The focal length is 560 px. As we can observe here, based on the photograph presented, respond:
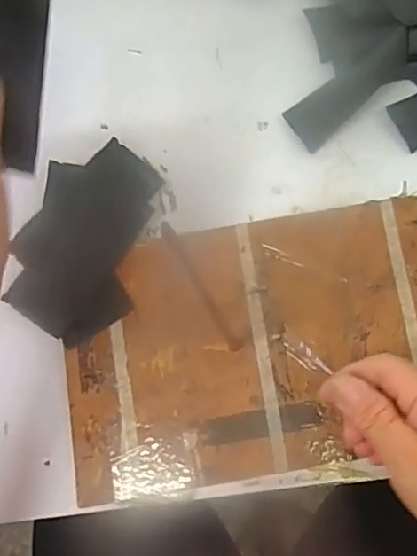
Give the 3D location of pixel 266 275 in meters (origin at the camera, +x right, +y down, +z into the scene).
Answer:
(0.043, -0.002, 0.408)

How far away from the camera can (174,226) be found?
1.412 feet

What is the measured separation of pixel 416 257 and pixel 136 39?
0.292 meters

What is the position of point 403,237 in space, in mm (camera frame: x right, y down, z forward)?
(143, -30, 403)

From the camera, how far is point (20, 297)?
42.8 cm

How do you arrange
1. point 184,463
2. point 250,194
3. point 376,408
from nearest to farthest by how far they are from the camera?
point 376,408 < point 184,463 < point 250,194

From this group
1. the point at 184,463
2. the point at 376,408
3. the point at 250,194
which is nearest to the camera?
the point at 376,408

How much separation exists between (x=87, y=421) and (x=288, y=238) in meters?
0.193

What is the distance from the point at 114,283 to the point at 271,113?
184mm

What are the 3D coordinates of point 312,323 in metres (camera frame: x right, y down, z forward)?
(0.074, 0.032, 0.396)

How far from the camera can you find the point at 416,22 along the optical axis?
0.386m

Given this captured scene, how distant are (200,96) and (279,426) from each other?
0.271 metres

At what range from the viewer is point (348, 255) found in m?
0.405

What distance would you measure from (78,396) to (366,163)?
27.7cm

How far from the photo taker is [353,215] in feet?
1.353

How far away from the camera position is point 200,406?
392 millimetres

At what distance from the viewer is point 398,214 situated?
40.8 cm

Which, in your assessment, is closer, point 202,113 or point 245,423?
point 245,423

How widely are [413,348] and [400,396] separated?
117 mm

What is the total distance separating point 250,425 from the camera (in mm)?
386

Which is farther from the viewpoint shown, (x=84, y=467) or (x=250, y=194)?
(x=250, y=194)

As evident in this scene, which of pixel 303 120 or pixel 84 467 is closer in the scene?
pixel 84 467

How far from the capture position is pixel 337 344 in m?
0.391
